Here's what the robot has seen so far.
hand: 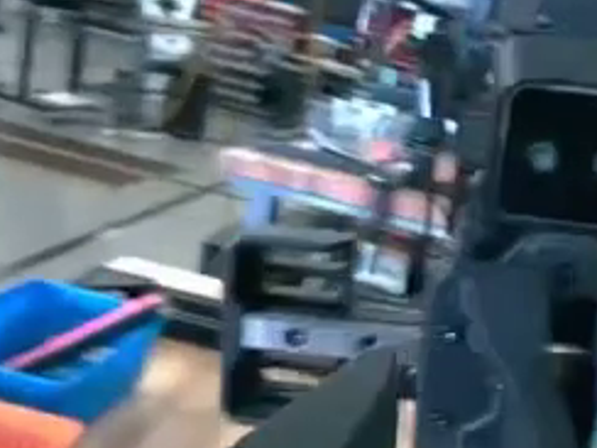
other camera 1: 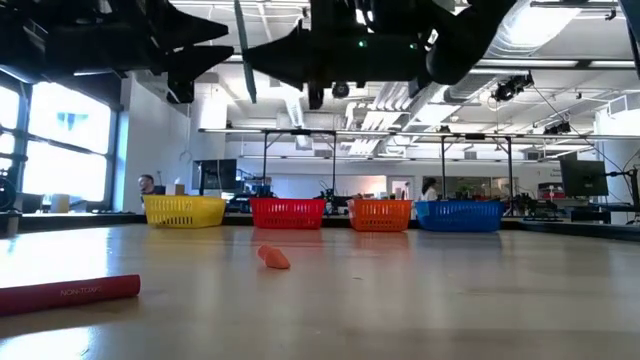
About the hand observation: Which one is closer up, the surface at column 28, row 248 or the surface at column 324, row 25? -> the surface at column 28, row 248
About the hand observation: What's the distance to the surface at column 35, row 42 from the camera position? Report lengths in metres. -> 5.34 metres
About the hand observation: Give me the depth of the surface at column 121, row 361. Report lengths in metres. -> 0.59 metres
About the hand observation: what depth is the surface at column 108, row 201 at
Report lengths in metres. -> 4.14 metres
